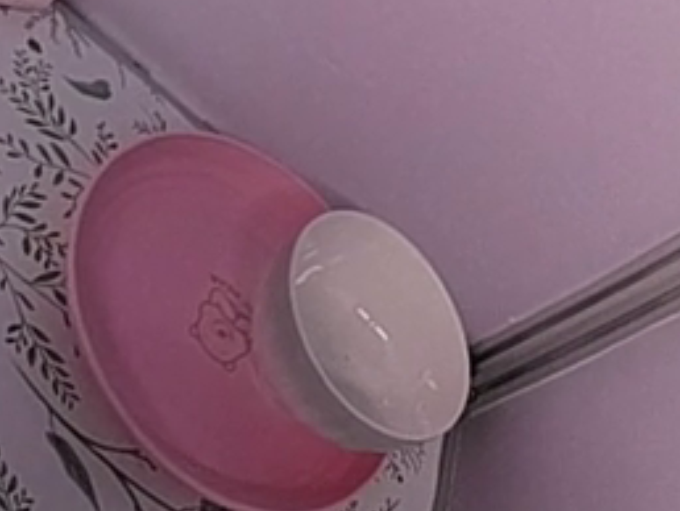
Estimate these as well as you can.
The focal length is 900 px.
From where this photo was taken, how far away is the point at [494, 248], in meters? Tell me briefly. Looking through the camera, the point at [494, 248] is about 0.547 meters away.
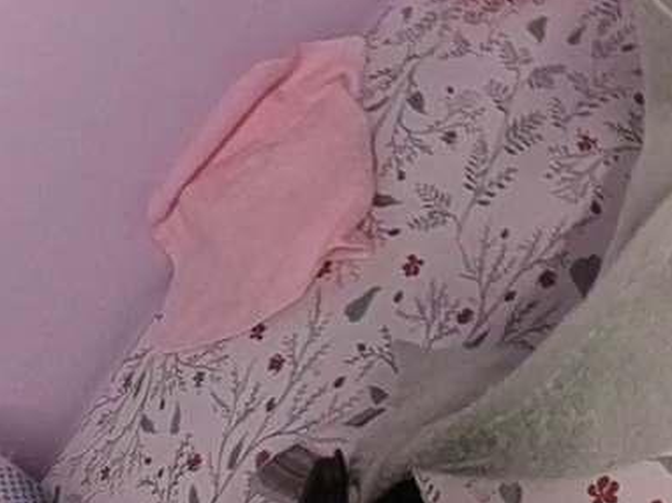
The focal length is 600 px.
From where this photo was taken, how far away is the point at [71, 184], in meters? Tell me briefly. Looking through the camera, the point at [71, 184] is about 0.508 meters away.
